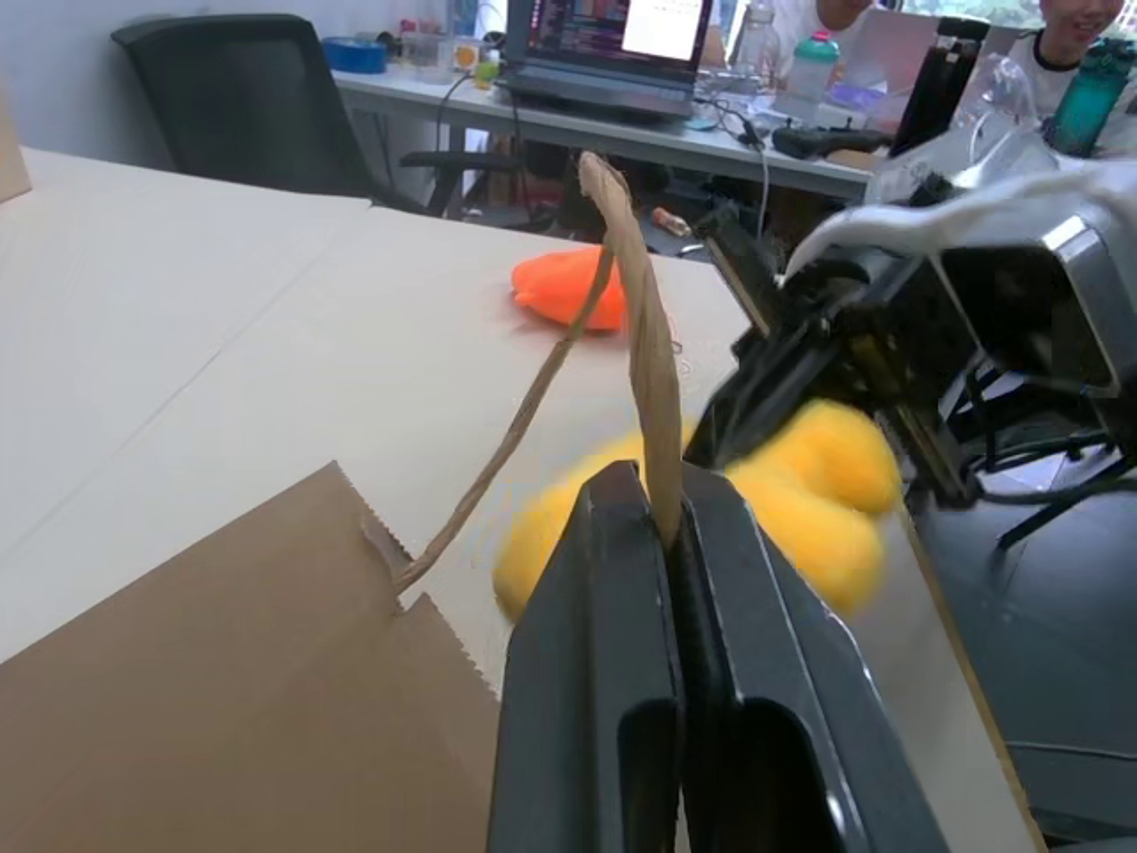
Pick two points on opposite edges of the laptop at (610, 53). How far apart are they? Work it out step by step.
Actual span ≈ 30.3 cm
Edges: (506, 45), (699, 60)
Span in pixels = √((699 - 506)² + (60 - 45)²) = 194 px
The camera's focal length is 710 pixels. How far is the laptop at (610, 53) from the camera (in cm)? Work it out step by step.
Distance from the camera = focal length × actual span / span in pixels = 710 × 30.3 / 194 = 110.9 cm
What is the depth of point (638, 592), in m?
0.07
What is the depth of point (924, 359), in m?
0.18
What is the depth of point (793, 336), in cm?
19.0
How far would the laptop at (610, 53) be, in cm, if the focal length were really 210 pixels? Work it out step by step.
Distance from the camera = focal length × actual span / span in pixels = 210 × 30.3 / 194 = 32.8 cm
